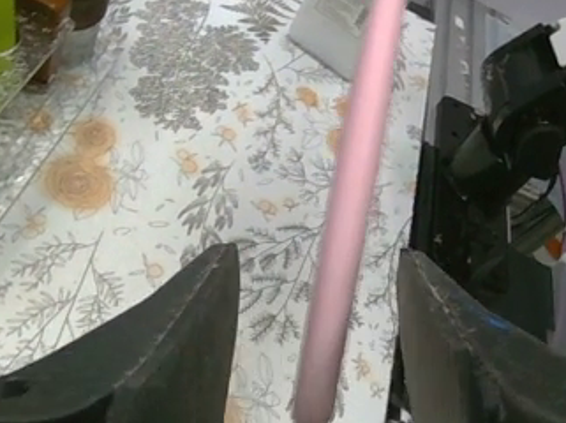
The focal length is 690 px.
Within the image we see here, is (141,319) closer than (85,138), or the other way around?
(141,319)

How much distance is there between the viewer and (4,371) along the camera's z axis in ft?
1.221

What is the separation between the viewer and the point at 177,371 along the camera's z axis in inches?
3.60

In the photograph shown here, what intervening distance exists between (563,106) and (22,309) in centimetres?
37.1

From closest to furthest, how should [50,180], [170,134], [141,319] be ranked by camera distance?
[141,319] → [50,180] → [170,134]

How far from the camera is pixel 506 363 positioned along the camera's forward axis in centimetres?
8.3

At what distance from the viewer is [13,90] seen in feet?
1.275

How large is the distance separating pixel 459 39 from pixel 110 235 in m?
0.456

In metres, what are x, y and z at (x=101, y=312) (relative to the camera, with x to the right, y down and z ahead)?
(-0.105, 0.058, 0.409)

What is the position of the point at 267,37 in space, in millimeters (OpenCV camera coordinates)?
(-14, -153, 606)

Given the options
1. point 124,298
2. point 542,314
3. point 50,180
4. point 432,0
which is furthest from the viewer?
point 432,0

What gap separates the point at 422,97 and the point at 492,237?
0.156 meters

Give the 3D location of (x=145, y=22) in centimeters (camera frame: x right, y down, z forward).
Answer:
(-11.1, -15.4, 55.9)

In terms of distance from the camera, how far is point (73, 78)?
19.59 inches

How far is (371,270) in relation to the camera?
0.502 metres

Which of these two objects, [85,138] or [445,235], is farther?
[445,235]

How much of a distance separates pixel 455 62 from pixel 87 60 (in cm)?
37.3

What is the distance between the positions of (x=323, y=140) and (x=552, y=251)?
0.731 ft

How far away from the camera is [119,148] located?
1.573ft

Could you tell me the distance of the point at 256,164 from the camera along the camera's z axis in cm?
51.7

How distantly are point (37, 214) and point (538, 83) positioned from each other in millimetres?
341

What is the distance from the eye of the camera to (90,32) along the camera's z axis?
48.3cm

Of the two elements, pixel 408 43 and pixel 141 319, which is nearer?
pixel 141 319
